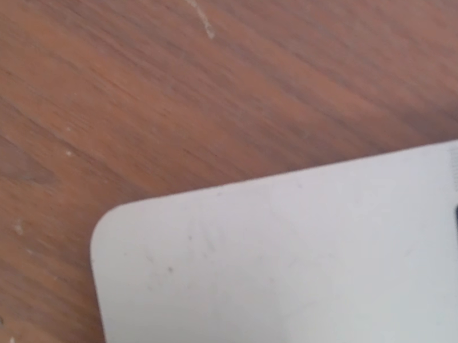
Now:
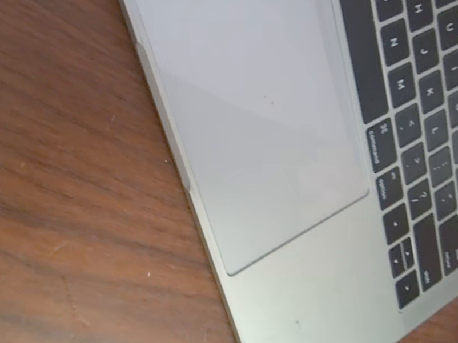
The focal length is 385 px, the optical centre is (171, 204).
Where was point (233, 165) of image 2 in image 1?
out of view
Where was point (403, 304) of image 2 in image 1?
out of view
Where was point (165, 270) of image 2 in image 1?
out of view
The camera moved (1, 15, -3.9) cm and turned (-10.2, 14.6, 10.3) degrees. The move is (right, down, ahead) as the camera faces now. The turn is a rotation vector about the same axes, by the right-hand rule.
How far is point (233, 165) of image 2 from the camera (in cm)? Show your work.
Match in image 1: out of view, so can't triangulate
Depth by eye ≈ 17.6 cm
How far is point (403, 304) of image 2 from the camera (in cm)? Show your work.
Match in image 1: out of view, so can't triangulate
Depth by eye ≈ 23.1 cm
